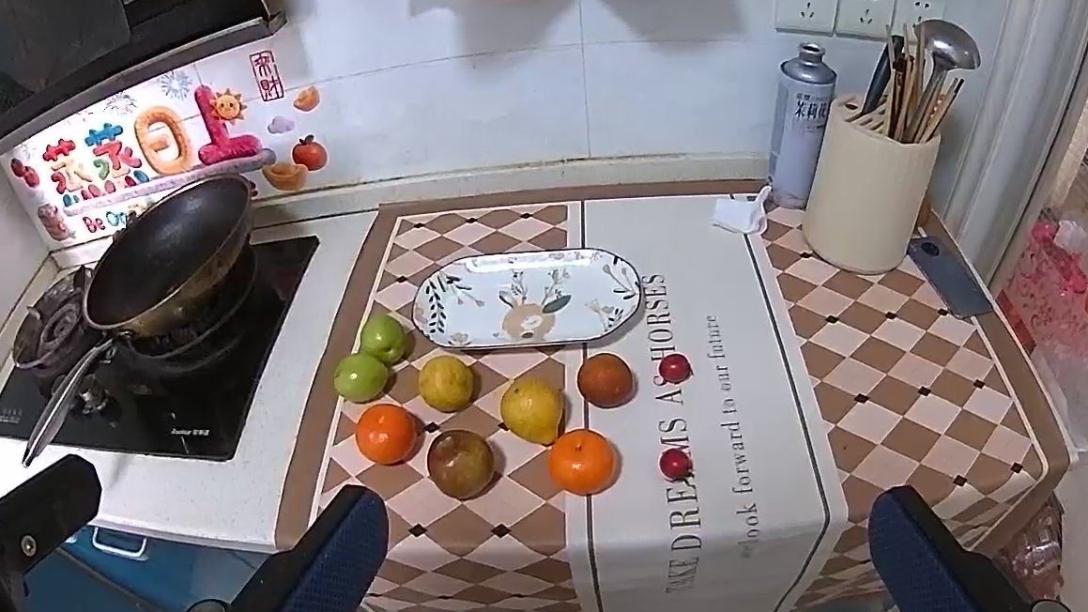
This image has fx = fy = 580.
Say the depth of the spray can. 69.2 cm
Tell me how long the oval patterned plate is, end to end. 27.8 cm
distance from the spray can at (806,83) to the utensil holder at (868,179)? 16.3 cm
